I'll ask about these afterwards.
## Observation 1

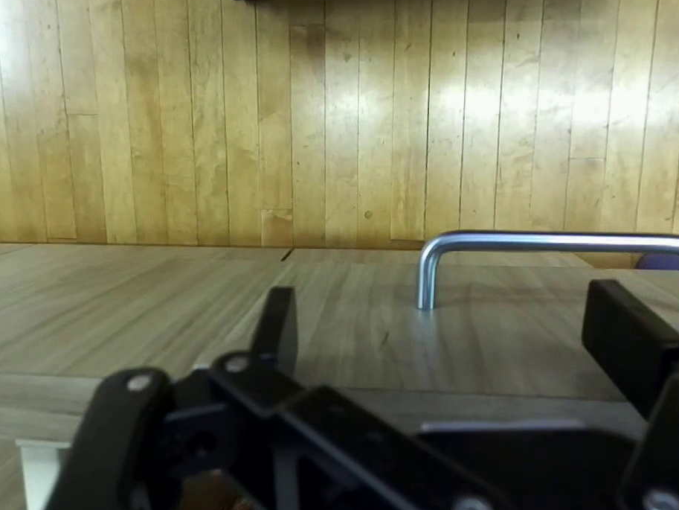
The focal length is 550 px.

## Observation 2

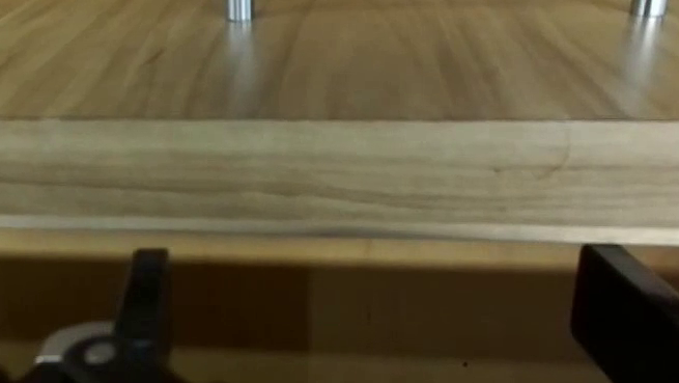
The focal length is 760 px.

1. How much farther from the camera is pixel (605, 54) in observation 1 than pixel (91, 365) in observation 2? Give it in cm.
74.8 cm
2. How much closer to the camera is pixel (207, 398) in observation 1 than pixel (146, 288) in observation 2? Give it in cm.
2.1 cm
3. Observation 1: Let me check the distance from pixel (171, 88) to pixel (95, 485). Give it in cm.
around 95.7 cm
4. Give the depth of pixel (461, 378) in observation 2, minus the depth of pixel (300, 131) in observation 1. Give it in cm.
-64.8 cm
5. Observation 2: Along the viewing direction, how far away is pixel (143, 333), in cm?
around 12.2 cm
